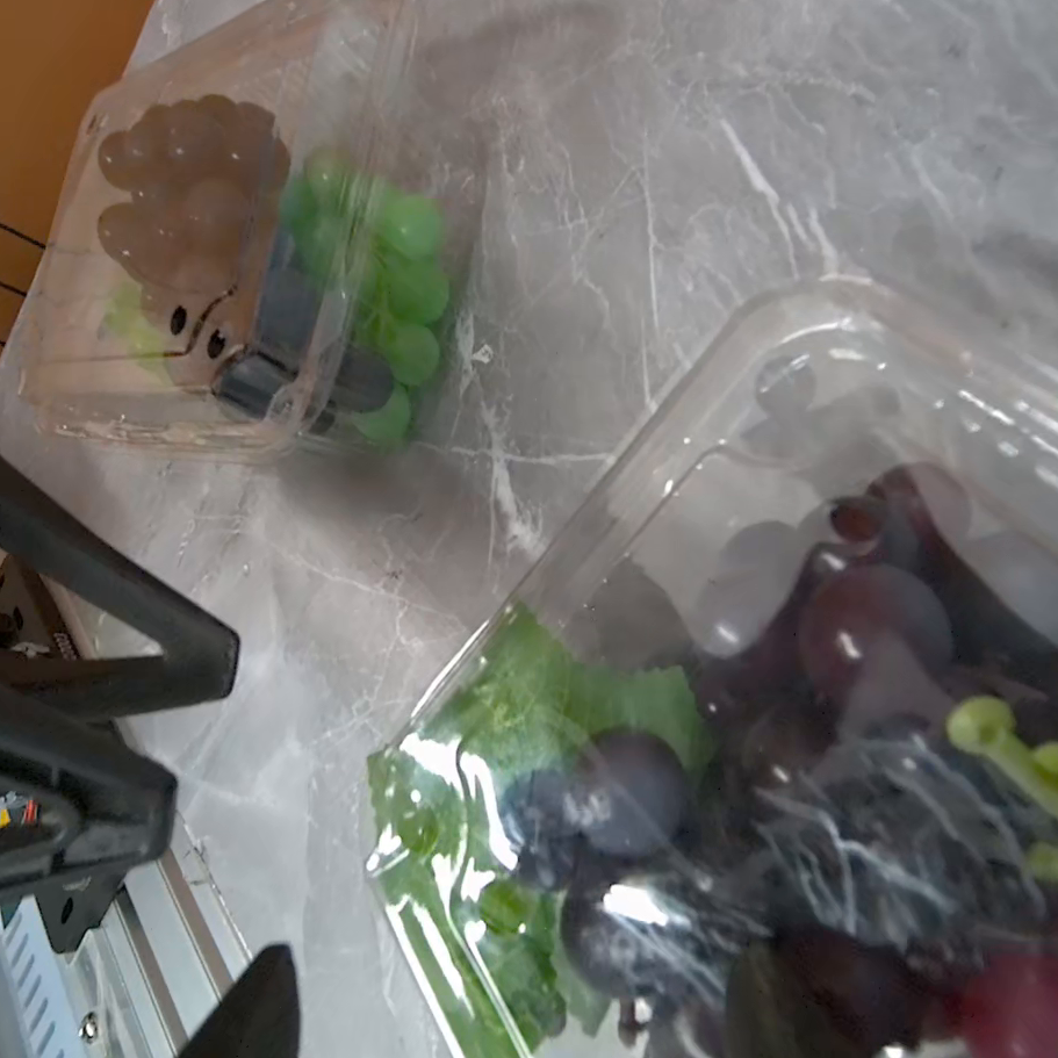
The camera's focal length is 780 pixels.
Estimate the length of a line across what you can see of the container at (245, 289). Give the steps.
Real size ~ 15.3 cm
Edges: (68, 172), (463, 261)
Size in the image = sqrt((463 - 68)**2 + (261 - 172)**2) = 405 px
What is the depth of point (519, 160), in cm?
26.1
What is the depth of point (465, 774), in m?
0.149
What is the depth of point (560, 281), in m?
0.239
